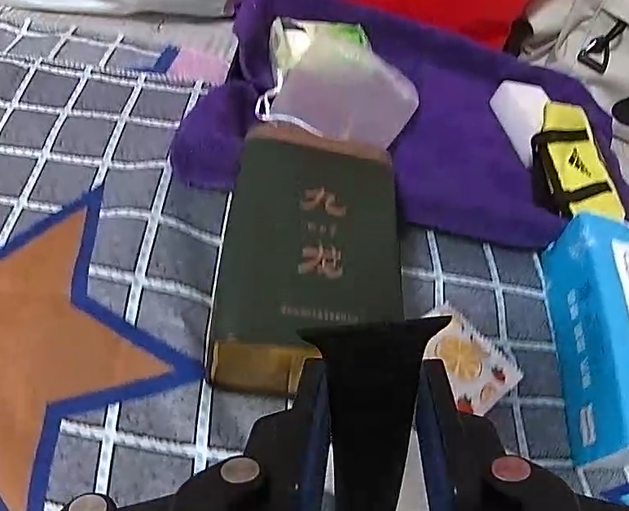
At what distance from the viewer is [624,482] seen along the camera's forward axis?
245 millimetres

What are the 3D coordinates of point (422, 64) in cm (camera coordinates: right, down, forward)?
(9.5, -17.3, 42.4)

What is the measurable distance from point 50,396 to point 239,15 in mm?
291

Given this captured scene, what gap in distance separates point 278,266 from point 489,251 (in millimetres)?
181

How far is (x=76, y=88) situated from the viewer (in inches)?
12.28

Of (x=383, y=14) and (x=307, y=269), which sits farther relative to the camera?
(x=383, y=14)

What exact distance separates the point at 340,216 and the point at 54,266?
0.150 metres

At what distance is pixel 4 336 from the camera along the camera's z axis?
0.210m

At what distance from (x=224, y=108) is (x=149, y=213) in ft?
0.243

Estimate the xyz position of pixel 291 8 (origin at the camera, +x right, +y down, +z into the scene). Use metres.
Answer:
(-0.024, -0.207, 0.386)

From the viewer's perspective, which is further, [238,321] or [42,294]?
[42,294]

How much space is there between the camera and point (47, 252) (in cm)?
24.1

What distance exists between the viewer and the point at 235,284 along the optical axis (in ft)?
0.642

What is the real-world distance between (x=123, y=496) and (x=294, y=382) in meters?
0.093

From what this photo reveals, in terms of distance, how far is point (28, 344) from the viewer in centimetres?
21.2

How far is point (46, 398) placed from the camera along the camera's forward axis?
20.2 cm

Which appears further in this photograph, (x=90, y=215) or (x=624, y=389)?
(x=90, y=215)

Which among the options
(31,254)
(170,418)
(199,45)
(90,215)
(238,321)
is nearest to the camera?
(238,321)

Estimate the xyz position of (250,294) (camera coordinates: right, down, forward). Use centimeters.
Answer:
(-2.5, 1.5, 19.3)

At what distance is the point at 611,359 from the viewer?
23.5 cm

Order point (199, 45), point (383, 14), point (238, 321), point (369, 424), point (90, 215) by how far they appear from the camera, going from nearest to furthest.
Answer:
point (369, 424), point (238, 321), point (90, 215), point (199, 45), point (383, 14)

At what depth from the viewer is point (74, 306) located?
22.9 cm

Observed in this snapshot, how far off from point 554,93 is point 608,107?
7.6 cm
